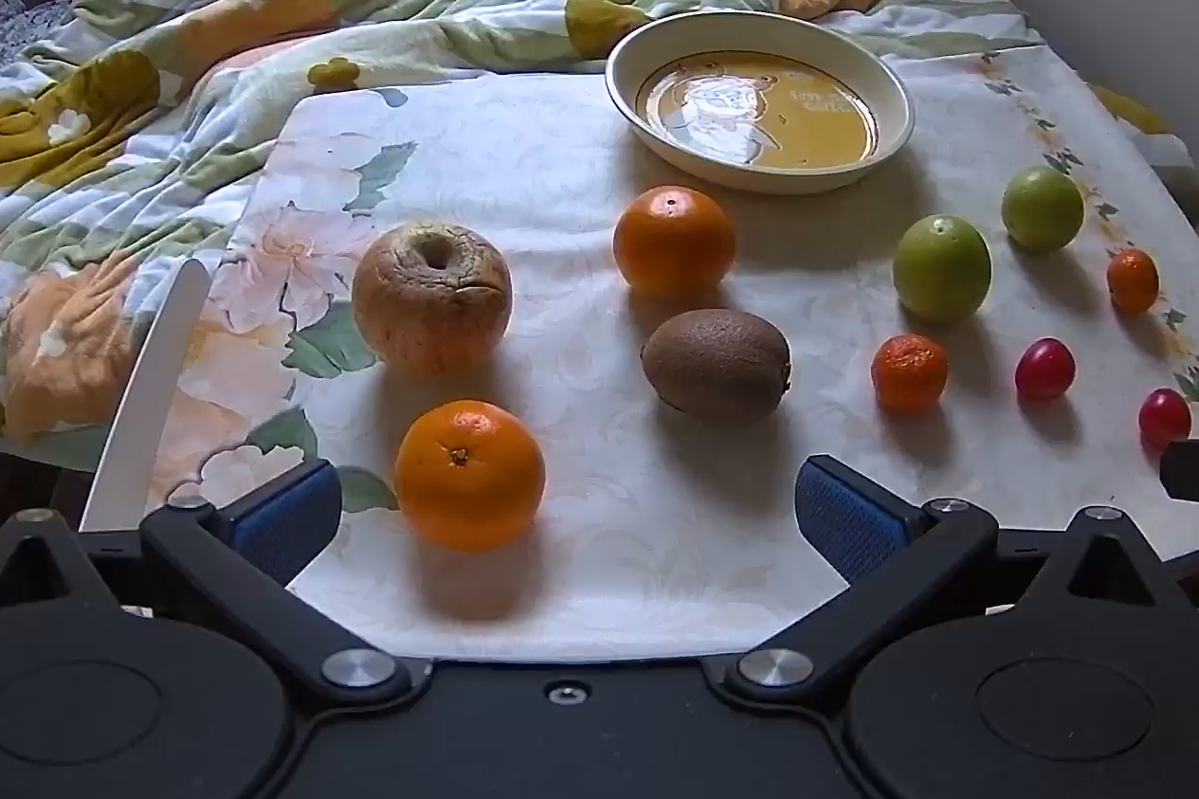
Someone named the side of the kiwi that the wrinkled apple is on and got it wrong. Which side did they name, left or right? right
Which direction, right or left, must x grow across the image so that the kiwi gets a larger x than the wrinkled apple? right
